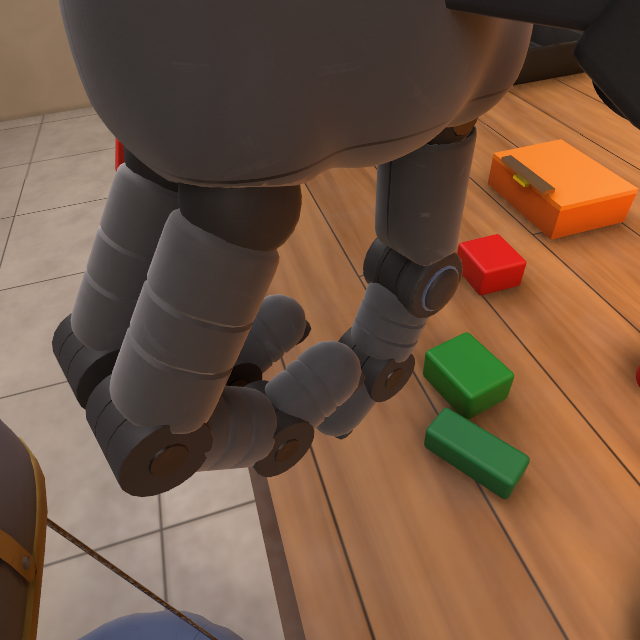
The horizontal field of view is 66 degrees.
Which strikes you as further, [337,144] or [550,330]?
[550,330]

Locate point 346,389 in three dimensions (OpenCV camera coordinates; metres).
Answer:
(0.008, 0.021, 0.151)

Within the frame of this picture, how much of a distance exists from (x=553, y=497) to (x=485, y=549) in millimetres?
67

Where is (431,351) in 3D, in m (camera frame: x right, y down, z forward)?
(0.095, 0.027, 0.419)

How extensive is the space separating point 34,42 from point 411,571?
12.481ft

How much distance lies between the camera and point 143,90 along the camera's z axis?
0.258ft

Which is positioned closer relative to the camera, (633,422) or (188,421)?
(188,421)

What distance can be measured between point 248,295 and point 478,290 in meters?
0.45

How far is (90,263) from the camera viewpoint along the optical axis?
0.12 metres

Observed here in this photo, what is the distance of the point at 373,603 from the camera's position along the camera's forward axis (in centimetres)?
31.4

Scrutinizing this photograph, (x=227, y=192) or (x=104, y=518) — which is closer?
(x=227, y=192)

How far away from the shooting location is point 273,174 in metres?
0.09

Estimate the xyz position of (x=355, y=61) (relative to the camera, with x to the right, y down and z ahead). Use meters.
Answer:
(0.006, -0.044, 0.083)

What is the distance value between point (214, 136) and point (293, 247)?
0.52m

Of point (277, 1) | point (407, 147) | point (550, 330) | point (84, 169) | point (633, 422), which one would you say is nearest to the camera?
point (277, 1)

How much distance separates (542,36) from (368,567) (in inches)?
44.23

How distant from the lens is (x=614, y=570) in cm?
32.0

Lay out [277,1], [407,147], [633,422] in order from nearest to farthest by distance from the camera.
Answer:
[277,1] < [407,147] < [633,422]

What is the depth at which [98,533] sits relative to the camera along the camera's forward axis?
1.24 metres

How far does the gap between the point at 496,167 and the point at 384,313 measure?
1.775 feet

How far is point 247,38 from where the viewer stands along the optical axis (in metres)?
0.07

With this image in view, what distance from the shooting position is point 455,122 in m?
0.12

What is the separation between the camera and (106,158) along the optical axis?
279.6 centimetres
